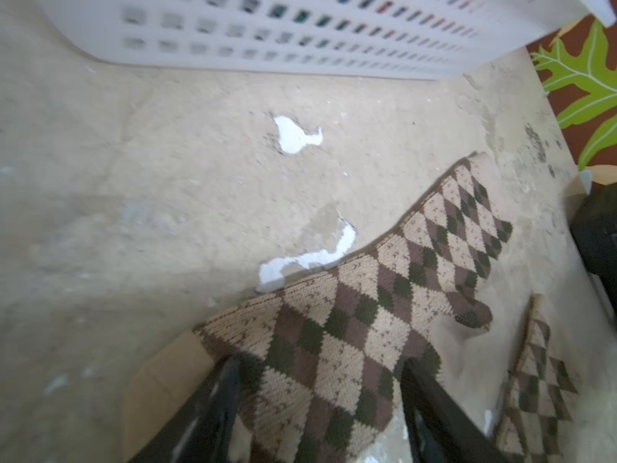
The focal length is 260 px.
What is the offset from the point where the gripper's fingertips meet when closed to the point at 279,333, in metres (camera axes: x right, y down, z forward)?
(-0.018, -0.009, 0.015)

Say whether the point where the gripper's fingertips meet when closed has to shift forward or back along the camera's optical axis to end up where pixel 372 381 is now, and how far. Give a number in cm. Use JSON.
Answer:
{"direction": "forward", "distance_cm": 3.1}

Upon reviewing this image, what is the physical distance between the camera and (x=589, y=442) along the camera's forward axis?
0.218 metres

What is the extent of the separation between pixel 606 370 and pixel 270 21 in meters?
0.447

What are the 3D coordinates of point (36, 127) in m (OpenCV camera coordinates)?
(-0.091, -0.033, 0.092)

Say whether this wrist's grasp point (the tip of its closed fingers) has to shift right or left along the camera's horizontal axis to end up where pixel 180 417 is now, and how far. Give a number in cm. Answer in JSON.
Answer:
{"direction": "left", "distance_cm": 3.9}

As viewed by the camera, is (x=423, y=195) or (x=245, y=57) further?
(x=423, y=195)

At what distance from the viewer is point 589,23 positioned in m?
0.422

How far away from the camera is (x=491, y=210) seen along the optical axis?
230 millimetres

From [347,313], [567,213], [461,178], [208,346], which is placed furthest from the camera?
[567,213]

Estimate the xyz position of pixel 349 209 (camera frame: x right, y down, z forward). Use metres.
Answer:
(0.024, -0.012, 0.149)

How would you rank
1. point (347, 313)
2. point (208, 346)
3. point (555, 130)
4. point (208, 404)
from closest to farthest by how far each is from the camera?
point (208, 404)
point (208, 346)
point (347, 313)
point (555, 130)

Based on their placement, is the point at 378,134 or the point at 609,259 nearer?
the point at 378,134

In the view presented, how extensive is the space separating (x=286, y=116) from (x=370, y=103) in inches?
2.90

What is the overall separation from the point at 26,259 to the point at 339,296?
113 millimetres

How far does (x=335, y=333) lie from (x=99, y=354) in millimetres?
87

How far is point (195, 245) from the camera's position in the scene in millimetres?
107

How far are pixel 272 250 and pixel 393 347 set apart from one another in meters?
0.082

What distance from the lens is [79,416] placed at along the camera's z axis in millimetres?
81

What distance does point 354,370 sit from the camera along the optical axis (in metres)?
0.123

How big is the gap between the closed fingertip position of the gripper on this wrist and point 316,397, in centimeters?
2.4

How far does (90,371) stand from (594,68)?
2.421ft

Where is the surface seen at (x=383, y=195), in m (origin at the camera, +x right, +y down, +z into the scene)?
(0.049, -0.022, 0.166)

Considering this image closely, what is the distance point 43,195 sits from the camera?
8.9 cm

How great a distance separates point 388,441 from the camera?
126 millimetres

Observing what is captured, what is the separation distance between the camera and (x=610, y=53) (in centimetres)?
40.7

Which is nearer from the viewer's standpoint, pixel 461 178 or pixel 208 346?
pixel 208 346
